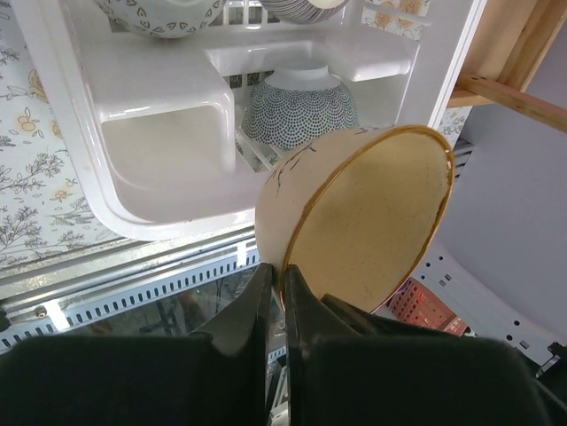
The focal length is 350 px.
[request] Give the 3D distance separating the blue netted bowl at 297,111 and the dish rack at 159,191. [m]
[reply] 0.13 m
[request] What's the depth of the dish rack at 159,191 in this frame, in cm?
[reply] 26 cm
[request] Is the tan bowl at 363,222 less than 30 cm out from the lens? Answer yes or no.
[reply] yes
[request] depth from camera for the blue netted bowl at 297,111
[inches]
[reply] 11 in
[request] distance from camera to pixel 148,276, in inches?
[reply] 18 in
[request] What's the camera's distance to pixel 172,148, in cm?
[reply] 27 cm
